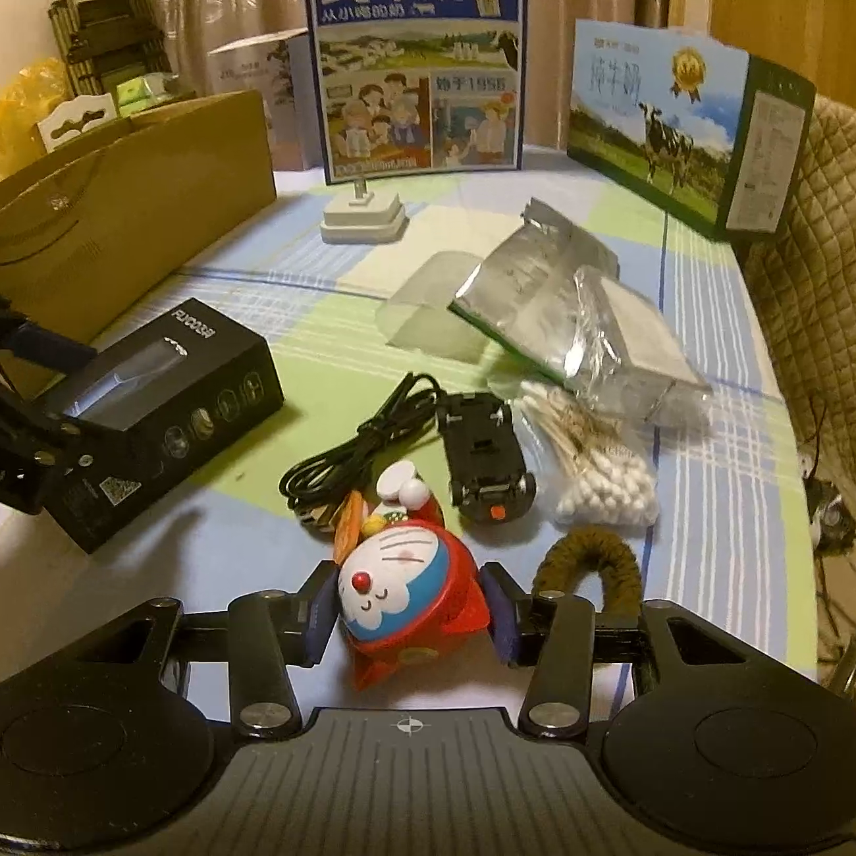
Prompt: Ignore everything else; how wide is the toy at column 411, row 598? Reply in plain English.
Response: I'd say 3.6 cm.

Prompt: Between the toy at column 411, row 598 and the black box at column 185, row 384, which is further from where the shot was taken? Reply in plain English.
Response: My answer is the black box.

